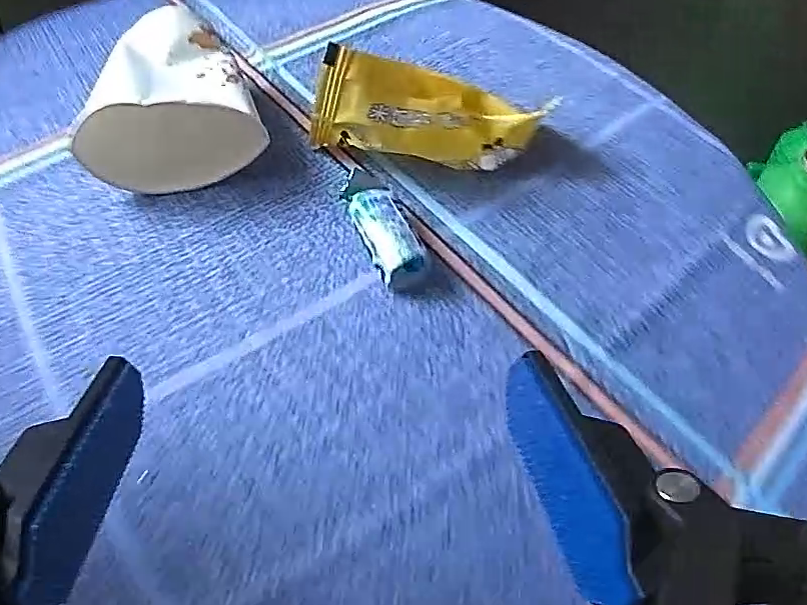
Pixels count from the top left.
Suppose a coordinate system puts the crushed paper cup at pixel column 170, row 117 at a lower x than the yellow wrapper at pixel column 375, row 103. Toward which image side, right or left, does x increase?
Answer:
right
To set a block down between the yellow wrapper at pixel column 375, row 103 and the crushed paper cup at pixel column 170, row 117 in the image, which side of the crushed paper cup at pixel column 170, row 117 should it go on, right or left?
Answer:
right
